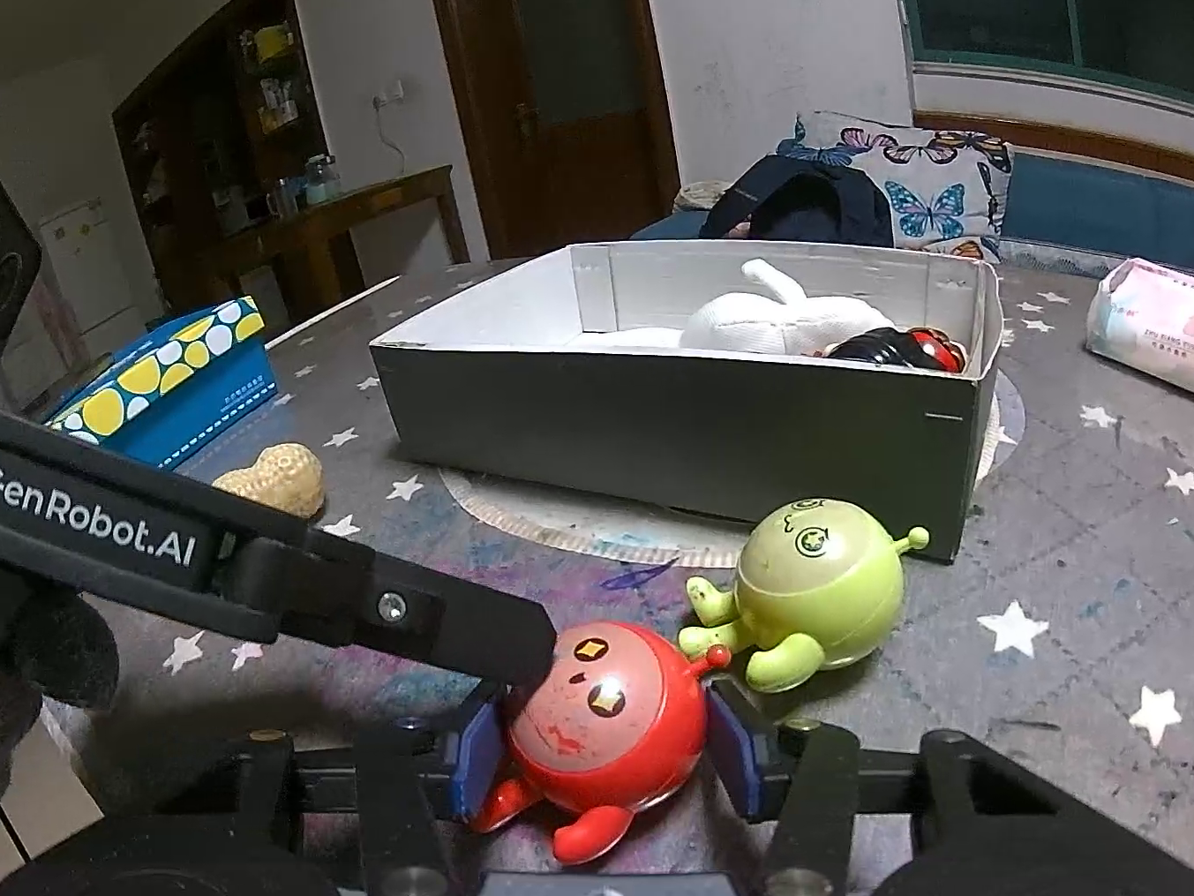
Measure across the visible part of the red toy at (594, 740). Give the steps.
True size ≈ 4.0 cm
Endpoints: (507, 713), (691, 770)
Apparent size = √((691 - 507)² + (770 - 713)²) = 193 px
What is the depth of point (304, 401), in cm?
48.6
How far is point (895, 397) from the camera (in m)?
0.193
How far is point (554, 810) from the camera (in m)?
0.167
